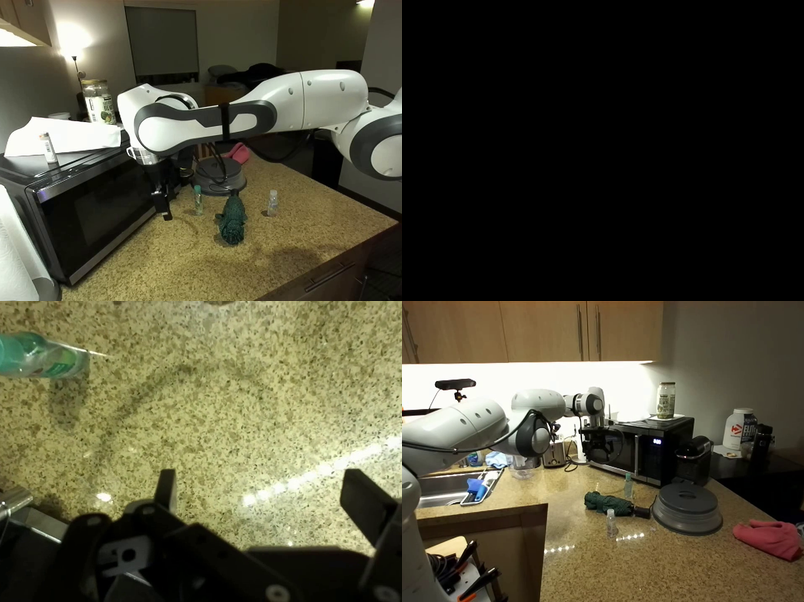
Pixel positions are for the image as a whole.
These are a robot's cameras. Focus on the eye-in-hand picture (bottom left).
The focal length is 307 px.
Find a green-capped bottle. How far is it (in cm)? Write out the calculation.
Position in the image: (26, 353)
Edge pixels: (21, 376), (25, 332)
Size in pixels = √((25 − 21)² + (376 − 332)²) = 44 px
Physical size ≈ 2.8 cm
Depth = focal length × physical size / size in pixels = 307 × 2.8 / 44 = 19.5 cm
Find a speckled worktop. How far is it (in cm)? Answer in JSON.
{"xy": [227, 418], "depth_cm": 28.7}
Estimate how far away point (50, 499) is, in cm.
31.1
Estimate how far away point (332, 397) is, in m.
0.28
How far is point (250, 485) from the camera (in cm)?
30.0
